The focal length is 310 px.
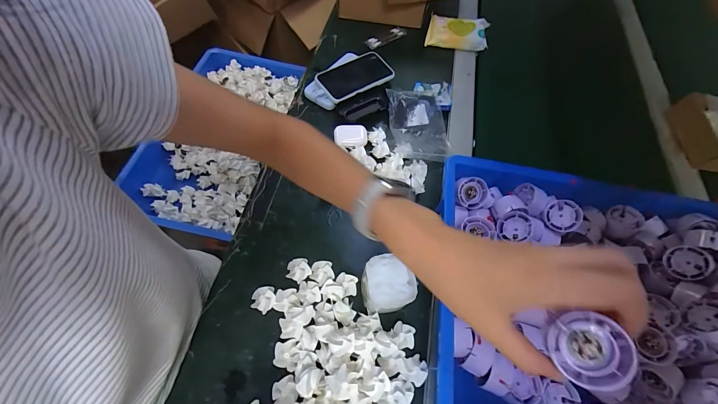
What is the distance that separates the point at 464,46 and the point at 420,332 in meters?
0.619

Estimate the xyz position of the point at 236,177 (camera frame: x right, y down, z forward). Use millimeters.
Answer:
(-302, -60, 761)

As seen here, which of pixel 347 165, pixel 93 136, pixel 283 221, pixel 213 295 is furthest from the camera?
pixel 283 221

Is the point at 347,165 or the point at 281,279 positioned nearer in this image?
the point at 347,165

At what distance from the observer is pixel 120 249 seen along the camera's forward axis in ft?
0.812

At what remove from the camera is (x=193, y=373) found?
0.377 metres

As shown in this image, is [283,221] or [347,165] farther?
[283,221]

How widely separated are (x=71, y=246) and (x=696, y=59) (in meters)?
1.882

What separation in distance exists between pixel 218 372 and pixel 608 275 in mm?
412

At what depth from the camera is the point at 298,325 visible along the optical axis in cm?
39.0

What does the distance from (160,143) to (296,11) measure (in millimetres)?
799

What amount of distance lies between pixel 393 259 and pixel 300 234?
158 millimetres

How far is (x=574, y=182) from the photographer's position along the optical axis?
462 millimetres

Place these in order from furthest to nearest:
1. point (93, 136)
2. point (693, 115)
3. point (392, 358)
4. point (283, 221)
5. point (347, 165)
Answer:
point (693, 115) > point (283, 221) > point (392, 358) > point (347, 165) > point (93, 136)

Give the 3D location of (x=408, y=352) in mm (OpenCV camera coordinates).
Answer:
(64, 195, 400)

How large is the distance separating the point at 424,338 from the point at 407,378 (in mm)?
52

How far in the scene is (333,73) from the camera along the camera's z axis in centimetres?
60.9

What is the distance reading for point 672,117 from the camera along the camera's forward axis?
676 mm

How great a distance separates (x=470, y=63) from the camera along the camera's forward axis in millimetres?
703

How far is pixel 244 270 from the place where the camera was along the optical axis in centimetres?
44.0

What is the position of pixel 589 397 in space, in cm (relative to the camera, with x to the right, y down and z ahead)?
(28.4, 24.2, 38.0)

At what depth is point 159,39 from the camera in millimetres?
233

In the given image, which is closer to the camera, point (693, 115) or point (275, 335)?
point (275, 335)
